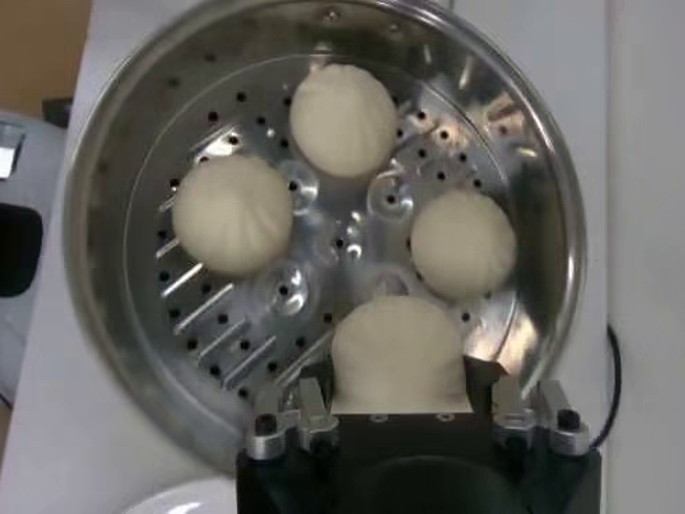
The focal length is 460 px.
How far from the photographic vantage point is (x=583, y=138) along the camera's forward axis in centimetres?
53.6

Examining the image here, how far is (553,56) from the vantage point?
0.55m

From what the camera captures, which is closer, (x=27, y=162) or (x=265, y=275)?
(x=265, y=275)

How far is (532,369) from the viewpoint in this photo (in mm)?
270

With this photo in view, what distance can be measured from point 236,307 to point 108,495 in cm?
24.6

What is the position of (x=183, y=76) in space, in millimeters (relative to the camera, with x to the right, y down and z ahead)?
(-101, -116, 305)

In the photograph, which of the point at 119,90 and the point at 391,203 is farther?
the point at 391,203

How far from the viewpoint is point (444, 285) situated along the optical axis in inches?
12.22

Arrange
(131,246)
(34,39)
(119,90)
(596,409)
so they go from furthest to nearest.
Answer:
1. (34,39)
2. (596,409)
3. (131,246)
4. (119,90)

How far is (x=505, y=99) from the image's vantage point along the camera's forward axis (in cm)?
30.2

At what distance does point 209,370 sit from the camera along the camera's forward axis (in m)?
0.31

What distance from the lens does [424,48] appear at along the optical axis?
0.31 m

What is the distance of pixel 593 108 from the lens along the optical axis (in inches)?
21.42

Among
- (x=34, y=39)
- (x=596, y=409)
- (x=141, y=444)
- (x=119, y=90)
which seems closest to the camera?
(x=119, y=90)

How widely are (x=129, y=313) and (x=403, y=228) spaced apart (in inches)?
7.46

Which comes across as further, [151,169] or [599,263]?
[599,263]

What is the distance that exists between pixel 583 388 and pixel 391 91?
0.38m

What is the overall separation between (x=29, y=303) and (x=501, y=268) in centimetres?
90.5

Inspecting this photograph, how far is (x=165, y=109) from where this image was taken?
12.47 inches

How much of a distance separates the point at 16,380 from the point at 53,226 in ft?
1.97

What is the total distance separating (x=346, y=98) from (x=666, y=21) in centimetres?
54.3

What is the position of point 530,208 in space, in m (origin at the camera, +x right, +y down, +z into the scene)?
(0.131, -0.033, 0.309)

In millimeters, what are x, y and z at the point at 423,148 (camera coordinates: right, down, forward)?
(61, -80, 340)
